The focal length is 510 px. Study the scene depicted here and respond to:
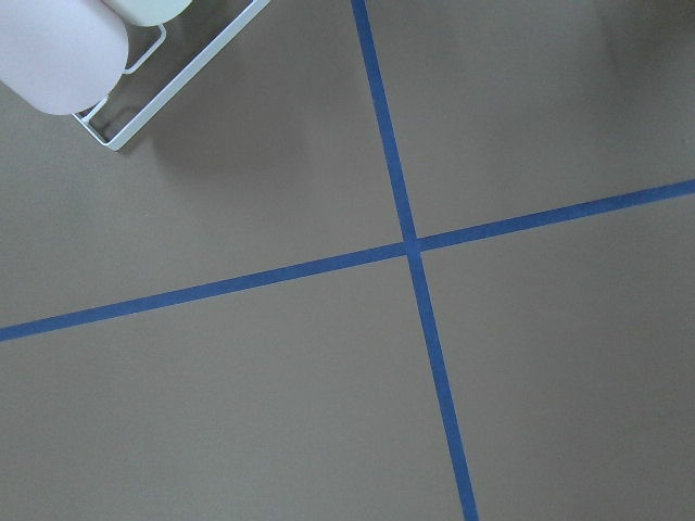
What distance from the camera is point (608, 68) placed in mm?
364

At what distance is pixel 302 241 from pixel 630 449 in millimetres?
274

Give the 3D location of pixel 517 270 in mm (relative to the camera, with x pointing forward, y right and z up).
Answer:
(362, 121, -5)

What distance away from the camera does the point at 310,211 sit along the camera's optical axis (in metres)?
0.373

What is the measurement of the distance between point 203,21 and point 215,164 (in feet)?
0.361

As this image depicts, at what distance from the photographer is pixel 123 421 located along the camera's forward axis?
376mm

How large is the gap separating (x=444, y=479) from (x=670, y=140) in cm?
29.1

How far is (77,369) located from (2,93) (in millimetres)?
223

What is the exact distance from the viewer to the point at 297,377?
0.369 m

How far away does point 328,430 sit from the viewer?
366 mm

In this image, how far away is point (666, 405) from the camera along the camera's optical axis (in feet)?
1.153

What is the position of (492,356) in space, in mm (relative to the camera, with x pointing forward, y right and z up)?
(361, 103, -67)

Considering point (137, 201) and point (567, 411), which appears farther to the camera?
point (137, 201)

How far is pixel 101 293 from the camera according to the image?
381 mm

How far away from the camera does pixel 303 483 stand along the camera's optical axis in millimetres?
365

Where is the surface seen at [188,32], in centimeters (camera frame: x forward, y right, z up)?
(38.3, -12.1, 17.6)

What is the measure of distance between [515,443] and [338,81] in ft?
0.957

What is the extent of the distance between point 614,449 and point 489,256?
16.0cm

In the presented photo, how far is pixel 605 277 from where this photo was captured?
0.358 m

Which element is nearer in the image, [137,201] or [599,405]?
[599,405]
